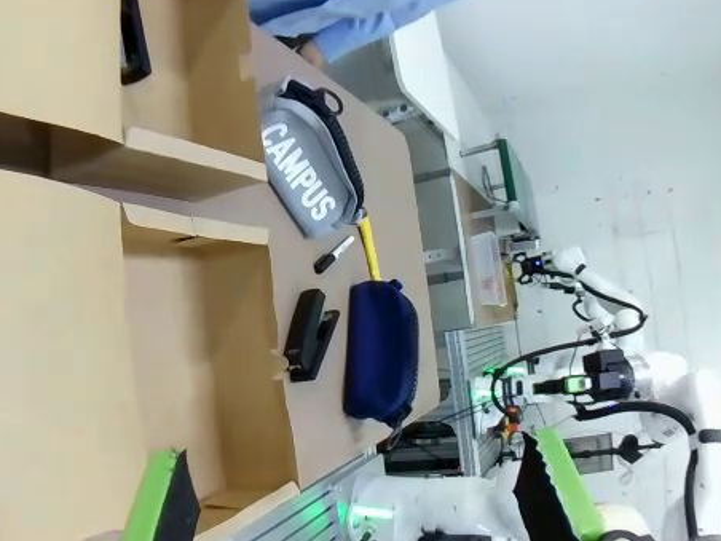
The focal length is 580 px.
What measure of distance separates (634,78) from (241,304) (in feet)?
12.890

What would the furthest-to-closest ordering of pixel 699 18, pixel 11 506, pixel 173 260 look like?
1. pixel 699 18
2. pixel 173 260
3. pixel 11 506

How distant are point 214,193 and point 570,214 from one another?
12.235ft

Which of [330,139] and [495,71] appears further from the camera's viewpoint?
[495,71]

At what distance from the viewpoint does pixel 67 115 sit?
30.8 centimetres

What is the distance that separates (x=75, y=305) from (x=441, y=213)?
2315mm

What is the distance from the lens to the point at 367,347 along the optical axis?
0.818 meters

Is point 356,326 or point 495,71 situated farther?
point 495,71

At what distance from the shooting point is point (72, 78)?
12.42 inches

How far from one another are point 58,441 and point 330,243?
1.990 feet

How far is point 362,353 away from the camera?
0.814m

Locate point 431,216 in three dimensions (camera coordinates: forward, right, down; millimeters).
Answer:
(2548, 315, -241)

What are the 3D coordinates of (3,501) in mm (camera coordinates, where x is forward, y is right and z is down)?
(205, -155, 100)

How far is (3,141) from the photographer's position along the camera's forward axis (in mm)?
358

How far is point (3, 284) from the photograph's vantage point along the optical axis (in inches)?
9.25

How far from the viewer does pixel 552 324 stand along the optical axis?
3.310 m

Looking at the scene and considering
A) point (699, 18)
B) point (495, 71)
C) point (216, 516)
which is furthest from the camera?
point (495, 71)

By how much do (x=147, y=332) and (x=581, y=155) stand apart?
12.785ft

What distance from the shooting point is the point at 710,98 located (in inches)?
137.30

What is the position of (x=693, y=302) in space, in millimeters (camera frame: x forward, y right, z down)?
(3526, 2287, 186)

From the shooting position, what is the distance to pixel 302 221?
2.444 feet

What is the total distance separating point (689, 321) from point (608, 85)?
1716mm

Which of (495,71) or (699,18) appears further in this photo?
(495,71)
